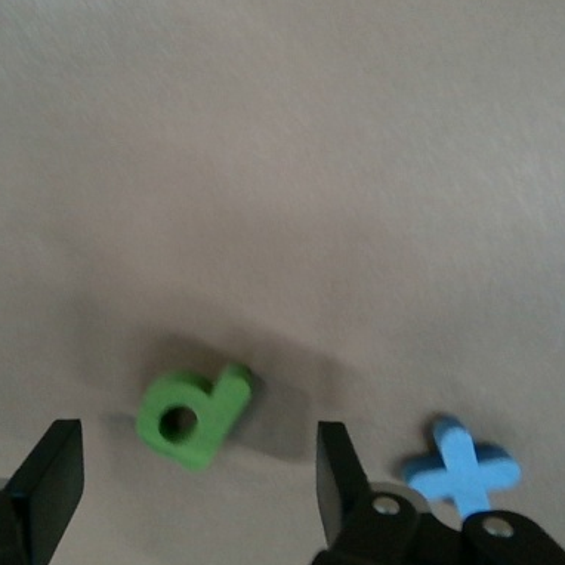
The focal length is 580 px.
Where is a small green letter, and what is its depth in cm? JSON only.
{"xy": [188, 414], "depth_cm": 15.9}
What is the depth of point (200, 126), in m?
0.14
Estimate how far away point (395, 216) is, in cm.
14.6
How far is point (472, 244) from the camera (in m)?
0.15
